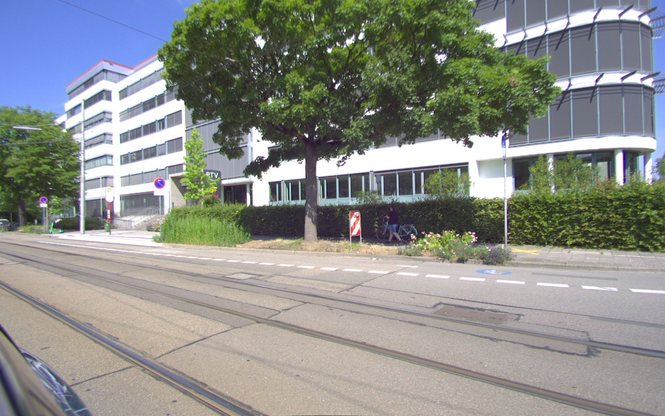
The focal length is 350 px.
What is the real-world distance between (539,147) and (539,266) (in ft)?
41.5

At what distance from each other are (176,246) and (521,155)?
19.0m

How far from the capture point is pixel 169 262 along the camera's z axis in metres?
10.6

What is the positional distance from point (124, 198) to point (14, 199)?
11868 millimetres

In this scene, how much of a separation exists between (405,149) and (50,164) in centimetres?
3548

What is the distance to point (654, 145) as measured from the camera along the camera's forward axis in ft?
56.8

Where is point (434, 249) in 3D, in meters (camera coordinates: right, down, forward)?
(3.30, 1.28, 10.64)

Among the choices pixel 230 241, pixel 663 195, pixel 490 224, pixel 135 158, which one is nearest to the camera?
pixel 663 195

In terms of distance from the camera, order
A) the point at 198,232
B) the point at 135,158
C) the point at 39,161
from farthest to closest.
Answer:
the point at 135,158, the point at 39,161, the point at 198,232

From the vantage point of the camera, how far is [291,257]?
37.8ft

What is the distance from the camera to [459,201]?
13.3m

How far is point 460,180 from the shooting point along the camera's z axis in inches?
744

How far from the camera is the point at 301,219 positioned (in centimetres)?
1830

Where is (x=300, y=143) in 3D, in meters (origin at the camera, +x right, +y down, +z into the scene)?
(-1.11, -2.56, 14.37)

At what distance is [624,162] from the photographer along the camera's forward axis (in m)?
17.1

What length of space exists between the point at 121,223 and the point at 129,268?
1444 inches

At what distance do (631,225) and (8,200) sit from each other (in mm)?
56786

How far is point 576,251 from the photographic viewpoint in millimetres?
10007

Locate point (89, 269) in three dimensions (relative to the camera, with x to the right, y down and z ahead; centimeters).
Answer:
(-660, 169, 957)

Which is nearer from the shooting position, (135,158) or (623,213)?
(623,213)

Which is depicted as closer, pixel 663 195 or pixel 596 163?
pixel 663 195

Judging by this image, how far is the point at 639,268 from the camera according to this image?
7.62m

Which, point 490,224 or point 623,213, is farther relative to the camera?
point 490,224
